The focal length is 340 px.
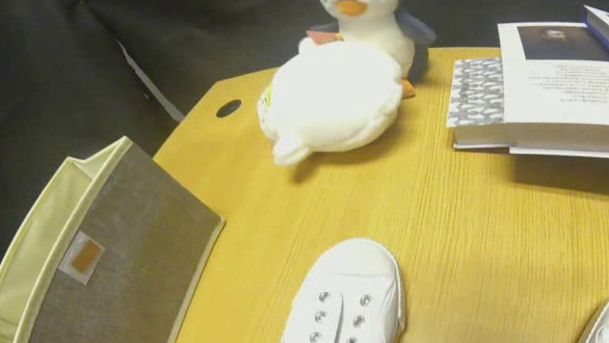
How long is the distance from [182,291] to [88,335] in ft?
0.420

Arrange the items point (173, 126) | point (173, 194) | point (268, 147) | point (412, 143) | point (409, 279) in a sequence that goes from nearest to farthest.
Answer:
point (409, 279) → point (173, 194) → point (412, 143) → point (268, 147) → point (173, 126)

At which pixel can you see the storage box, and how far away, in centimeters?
(102,275), 25.4 centimeters

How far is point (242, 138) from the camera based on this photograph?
561mm

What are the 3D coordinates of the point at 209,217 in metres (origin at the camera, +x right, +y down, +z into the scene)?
(-0.114, 0.060, 0.394)

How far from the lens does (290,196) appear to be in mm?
400

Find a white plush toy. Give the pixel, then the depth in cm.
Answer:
[331,101], 34.4 cm

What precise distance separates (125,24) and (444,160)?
0.971 m

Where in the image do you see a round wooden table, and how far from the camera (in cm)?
(476, 255), 24.8 cm

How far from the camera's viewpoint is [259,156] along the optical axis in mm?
497

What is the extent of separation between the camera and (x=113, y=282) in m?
0.264

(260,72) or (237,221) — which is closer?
(237,221)

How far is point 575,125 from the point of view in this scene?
0.193m

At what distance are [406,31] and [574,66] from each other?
0.681 feet

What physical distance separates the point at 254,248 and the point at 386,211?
0.150m

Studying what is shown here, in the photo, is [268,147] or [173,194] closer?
[173,194]

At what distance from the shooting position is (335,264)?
23.9 centimetres

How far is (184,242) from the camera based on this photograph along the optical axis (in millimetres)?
353

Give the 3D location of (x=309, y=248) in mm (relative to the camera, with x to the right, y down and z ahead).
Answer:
(4, 87, 328)

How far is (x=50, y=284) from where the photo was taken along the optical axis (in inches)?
8.11

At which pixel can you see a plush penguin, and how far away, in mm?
(367, 5), 356 mm
